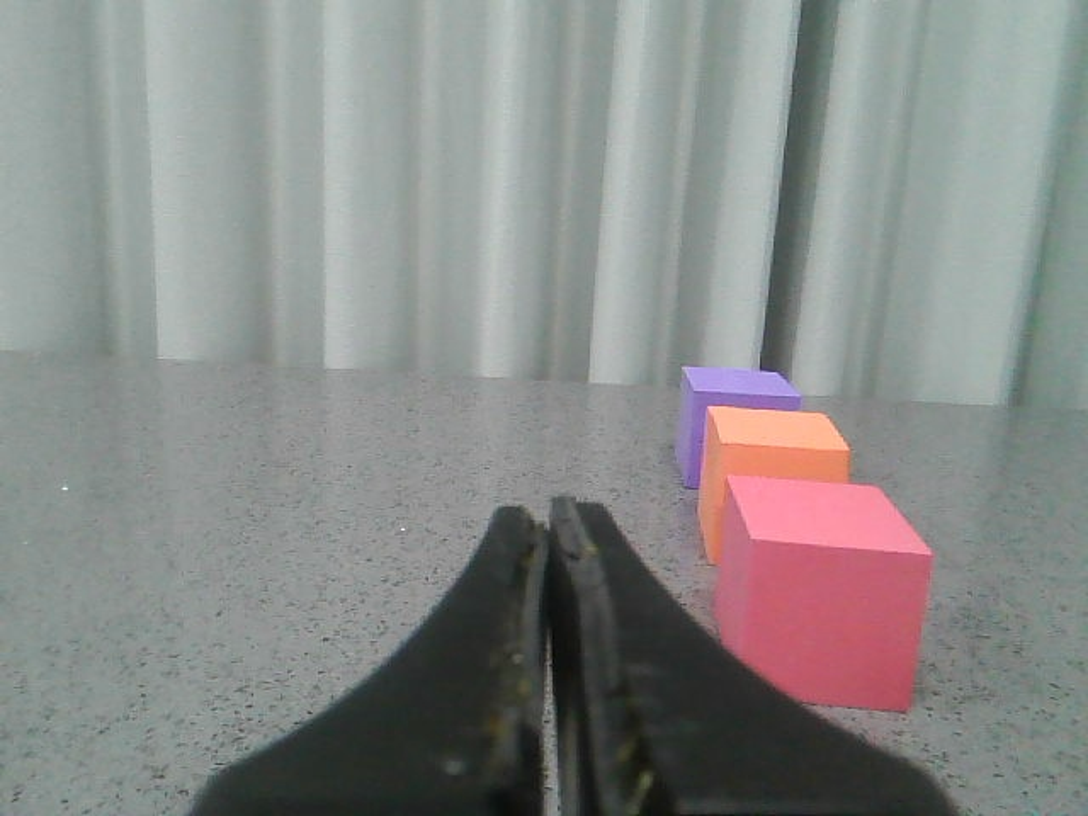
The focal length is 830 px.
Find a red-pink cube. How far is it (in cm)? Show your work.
Pixel: (825, 568)
Endpoints: (718, 581), (925, 602)
Span in the image = √((925 - 718)² + (602 - 581)²) = 208 px
Real span ≈ 7.6 cm
Distance from the camera = focal length · real span / span in the image = 830 · 7.6 / 208 = 30.3 cm
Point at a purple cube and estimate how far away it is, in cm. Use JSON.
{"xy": [704, 386], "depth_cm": 48.7}
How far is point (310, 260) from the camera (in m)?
0.722
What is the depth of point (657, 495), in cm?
47.9
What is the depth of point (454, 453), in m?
0.532
